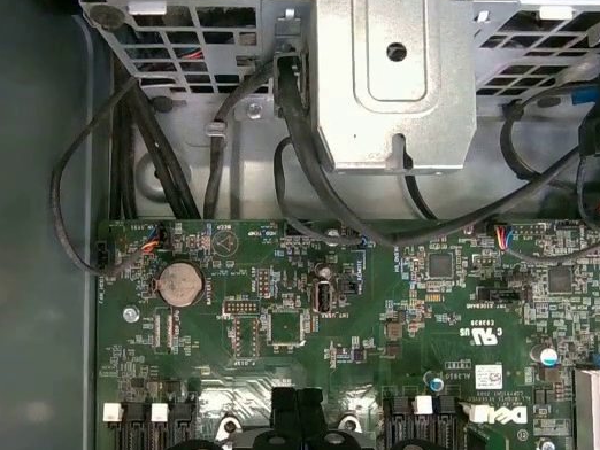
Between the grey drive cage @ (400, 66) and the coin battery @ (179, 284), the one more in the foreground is the grey drive cage.
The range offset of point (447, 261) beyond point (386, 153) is 8.3 cm.
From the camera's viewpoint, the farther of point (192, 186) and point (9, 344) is point (192, 186).
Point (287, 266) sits 21.6 cm from the camera.
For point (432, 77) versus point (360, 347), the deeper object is point (360, 347).
